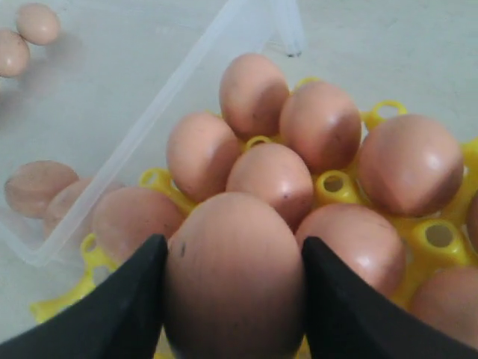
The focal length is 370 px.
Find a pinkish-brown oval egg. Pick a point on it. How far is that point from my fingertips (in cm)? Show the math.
Where the fingertips would meet: pixel (236, 262), depth ~ 12.0 cm
Pinkish-brown oval egg: pixel (271, 172), depth ~ 16.1 cm
Ahead = object depth - fingertip depth = 16.1 - 12.0 = 4.1 cm
Right of the fingertips ~ 1.5 cm
Down from the fingertips ~ -2.8 cm
Distance = sqrt(ahead**2 + right**2 + down**2) = sqrt(4.1**2 + 1.5**2 + (-2.8)**2) = 5.2 cm
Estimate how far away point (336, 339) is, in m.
0.084
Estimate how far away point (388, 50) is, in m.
0.271
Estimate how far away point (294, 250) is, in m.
0.100
